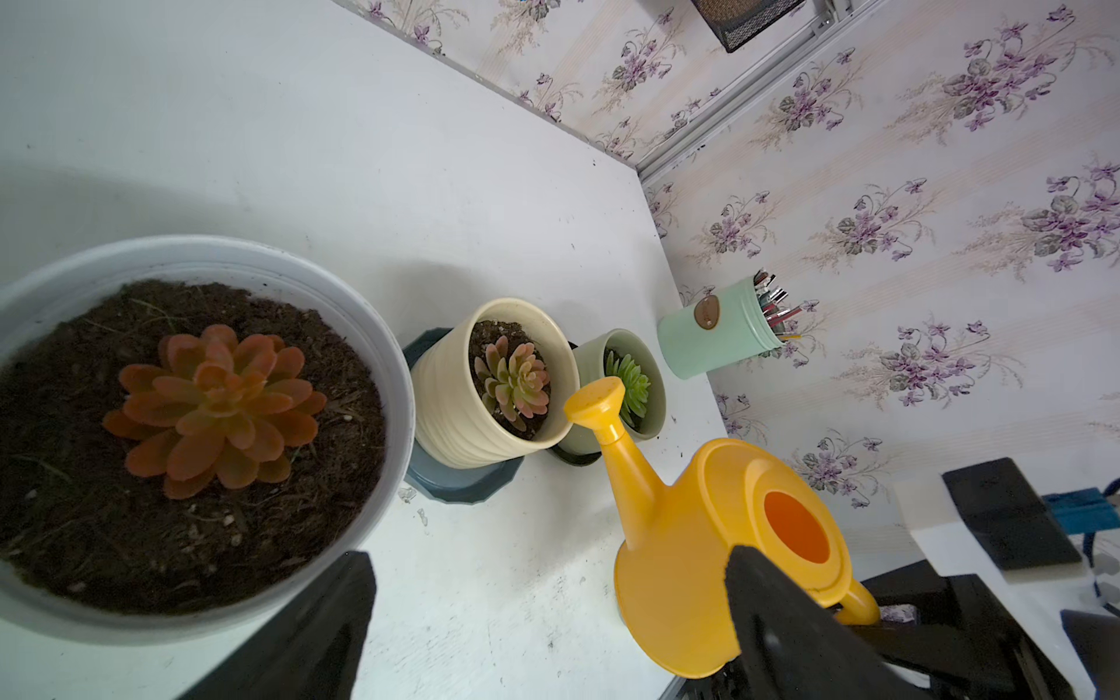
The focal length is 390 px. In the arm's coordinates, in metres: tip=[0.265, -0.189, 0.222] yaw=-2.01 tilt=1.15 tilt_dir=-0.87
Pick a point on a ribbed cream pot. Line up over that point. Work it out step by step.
Ribbed cream pot: pixel (448, 413)
Spot straight below the gripper: (308, 574)
Gap right in the image ≈ 0.041 m
Gap up in the image ≈ 0.085 m
Image right, in the arm's axes = (cos(yaw), sin(yaw)) = (cos(-2.01), sin(-2.01)) = (-0.425, -0.905)
Image up, in the arm's axes = (-sin(yaw), cos(yaw)) = (0.905, -0.425)
Move = gap right × image right + gap up × image up = 0.041 × (-0.425, -0.905) + 0.085 × (0.905, -0.425) = (0.060, -0.073) m
Goal = tip + move = (0.265, -0.189) + (0.060, -0.073) = (0.325, -0.262) m
Distance to move = √(0.060² + (-0.073)²) = 0.094 m
Already lined up (within 0.02 m)? 0.094 ≥ 0.02, so no
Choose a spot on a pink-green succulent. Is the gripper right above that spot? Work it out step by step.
Pink-green succulent: pixel (514, 388)
Spot straight below the gripper: (308, 574)
Gap right in the image ≈ 0.081 m
Gap up in the image ≈ 0.108 m
Image right, in the arm's axes = (cos(yaw), sin(yaw)) = (cos(-2.01), sin(-2.01)) = (-0.425, -0.905)
Image up, in the arm's axes = (-sin(yaw), cos(yaw)) = (0.905, -0.425)
Move = gap right × image right + gap up × image up = 0.081 × (-0.425, -0.905) + 0.108 × (0.905, -0.425) = (0.063, -0.119) m
Goal = tip + move = (0.265, -0.189) + (0.063, -0.119) = (0.328, -0.308) m
Distance to move = √(0.063² + (-0.119)²) = 0.135 m
Lined up (within 0.02 m)? 0.135 ≥ 0.02, so no
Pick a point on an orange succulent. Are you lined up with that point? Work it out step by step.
Orange succulent: pixel (213, 406)
Spot straight below the gripper: (308, 574)
Gap right in the image ≈ -0.073 m
Gap up in the image ≈ 0.049 m
Image right, in the arm's axes = (cos(yaw), sin(yaw)) = (cos(-2.01), sin(-2.01)) = (-0.425, -0.905)
Image up, in the arm's axes = (-sin(yaw), cos(yaw)) = (0.905, -0.425)
Move = gap right × image right + gap up × image up = -0.073 × (-0.425, -0.905) + 0.049 × (0.905, -0.425) = (0.075, 0.045) m
Goal = tip + move = (0.265, -0.189) + (0.075, 0.045) = (0.340, -0.144) m
Distance to move = √(0.075² + 0.045²) = 0.087 m
Lined up (within 0.02 m)? 0.087 ≥ 0.02, so no
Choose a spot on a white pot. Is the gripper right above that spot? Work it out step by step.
White pot: pixel (376, 339)
Spot straight below the gripper: (308, 574)
Gap right in the image ≈ -0.025 m (as if seen from straight overhead; perspective puts the point's pixel right of the landing spot)
Gap up in the image ≈ 0.092 m
Image right, in the arm's axes = (cos(yaw), sin(yaw)) = (cos(-2.01), sin(-2.01)) = (-0.425, -0.905)
Image up, in the arm's axes = (-sin(yaw), cos(yaw)) = (0.905, -0.425)
Move = gap right × image right + gap up × image up = -0.025 × (-0.425, -0.905) + 0.092 × (0.905, -0.425) = (0.094, -0.016) m
Goal = tip + move = (0.265, -0.189) + (0.094, -0.016) = (0.359, -0.205) m
Distance to move = √(0.094² + (-0.016)²) = 0.095 m
Lined up (within 0.02 m)? 0.095 ≥ 0.02, so no
